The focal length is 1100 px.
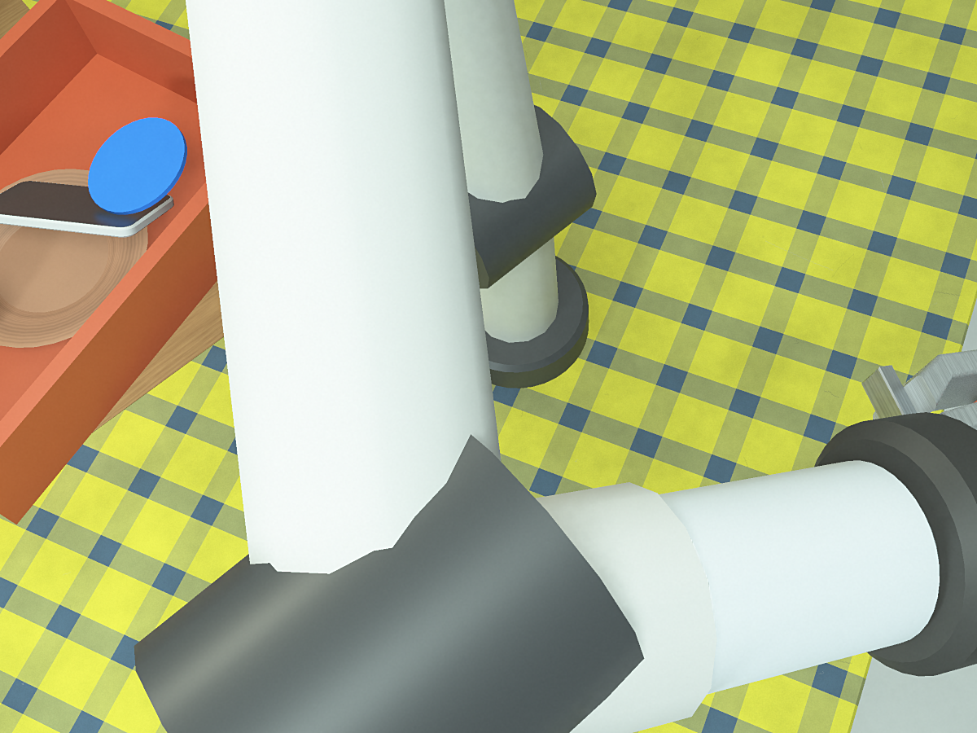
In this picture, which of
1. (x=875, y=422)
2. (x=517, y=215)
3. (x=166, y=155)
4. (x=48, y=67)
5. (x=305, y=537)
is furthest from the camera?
(x=48, y=67)

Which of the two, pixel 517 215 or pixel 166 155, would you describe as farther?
pixel 166 155

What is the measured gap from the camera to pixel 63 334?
854 millimetres

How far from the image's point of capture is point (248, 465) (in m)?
0.25

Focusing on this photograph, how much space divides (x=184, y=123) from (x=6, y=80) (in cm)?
14.7

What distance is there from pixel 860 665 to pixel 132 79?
2.499ft

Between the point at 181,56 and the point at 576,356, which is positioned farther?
the point at 181,56

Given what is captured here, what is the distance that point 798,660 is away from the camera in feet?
0.93

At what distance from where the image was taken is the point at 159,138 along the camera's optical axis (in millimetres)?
862

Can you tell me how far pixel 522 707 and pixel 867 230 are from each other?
2.299 feet

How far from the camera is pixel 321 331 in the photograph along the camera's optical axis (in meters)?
0.23

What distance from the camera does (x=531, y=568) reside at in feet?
0.76

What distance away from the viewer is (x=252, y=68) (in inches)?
9.41

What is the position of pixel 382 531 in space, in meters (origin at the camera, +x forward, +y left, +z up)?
(0.232, 0.022, -0.035)

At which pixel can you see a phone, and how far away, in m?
(71, 210), 0.858 m

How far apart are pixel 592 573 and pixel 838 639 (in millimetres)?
91

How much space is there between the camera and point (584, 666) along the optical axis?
23.7cm

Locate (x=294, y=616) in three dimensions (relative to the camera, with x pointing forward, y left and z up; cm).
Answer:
(22.8, 4.0, -5.1)
